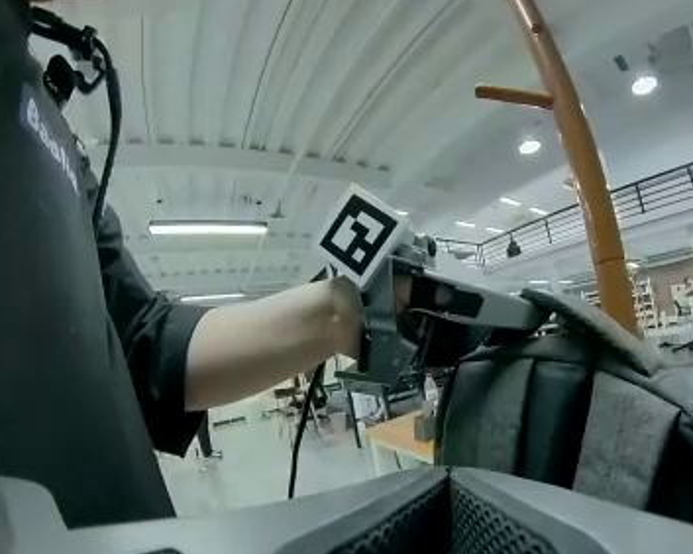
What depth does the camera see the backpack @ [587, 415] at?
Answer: 9.1cm
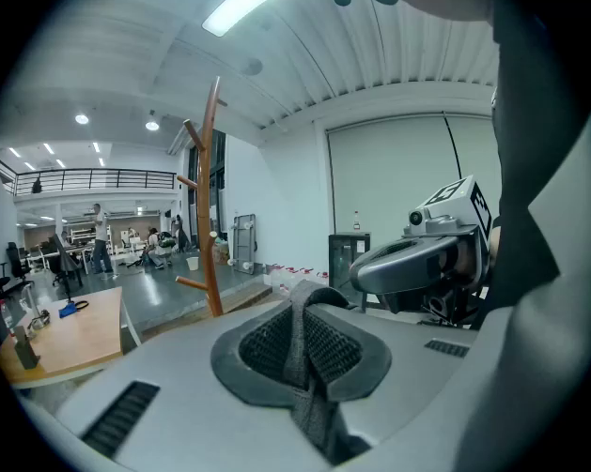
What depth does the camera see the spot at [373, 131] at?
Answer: 158.6cm
